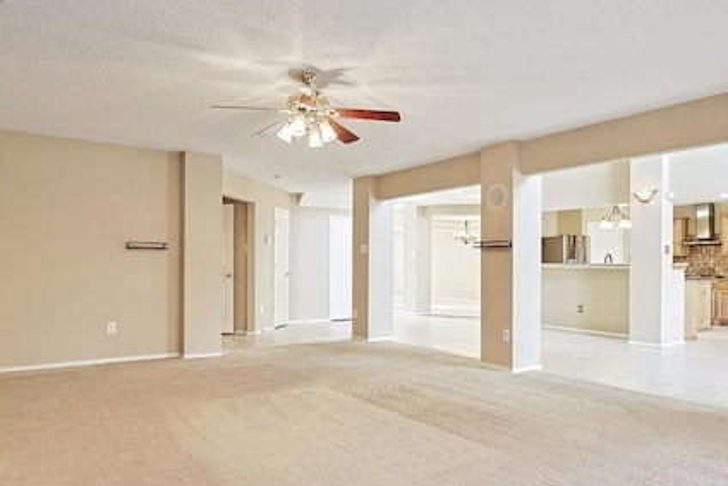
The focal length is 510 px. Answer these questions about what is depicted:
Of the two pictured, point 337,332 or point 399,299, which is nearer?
point 337,332

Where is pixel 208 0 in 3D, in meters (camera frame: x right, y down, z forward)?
(-0.77, -1.20, 2.59)

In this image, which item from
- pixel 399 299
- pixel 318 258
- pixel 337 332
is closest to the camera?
pixel 337 332

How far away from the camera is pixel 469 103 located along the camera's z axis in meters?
4.18

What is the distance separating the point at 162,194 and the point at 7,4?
3563 millimetres

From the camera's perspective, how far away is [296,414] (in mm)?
3671

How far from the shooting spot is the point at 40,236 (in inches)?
212

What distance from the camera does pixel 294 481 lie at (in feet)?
8.29

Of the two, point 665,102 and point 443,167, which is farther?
point 443,167

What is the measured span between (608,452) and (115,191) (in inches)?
213

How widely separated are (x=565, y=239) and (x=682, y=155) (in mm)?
2197

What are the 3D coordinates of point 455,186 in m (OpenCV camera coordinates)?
(1.14, -0.70, 6.37)

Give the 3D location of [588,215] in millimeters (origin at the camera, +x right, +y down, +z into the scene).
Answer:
(4959, -597, 11288)

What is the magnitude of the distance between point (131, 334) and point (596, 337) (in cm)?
650

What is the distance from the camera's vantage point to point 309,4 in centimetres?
261

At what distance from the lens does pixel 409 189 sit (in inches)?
278

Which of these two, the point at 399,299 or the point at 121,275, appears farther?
the point at 399,299

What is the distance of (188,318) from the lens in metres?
5.99

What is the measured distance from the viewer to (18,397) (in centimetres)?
416

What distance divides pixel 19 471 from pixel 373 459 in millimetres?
1850

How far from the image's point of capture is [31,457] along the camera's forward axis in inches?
113

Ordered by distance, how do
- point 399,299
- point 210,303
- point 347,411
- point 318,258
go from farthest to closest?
point 399,299 > point 318,258 > point 210,303 > point 347,411

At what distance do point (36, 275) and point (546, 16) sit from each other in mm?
5306
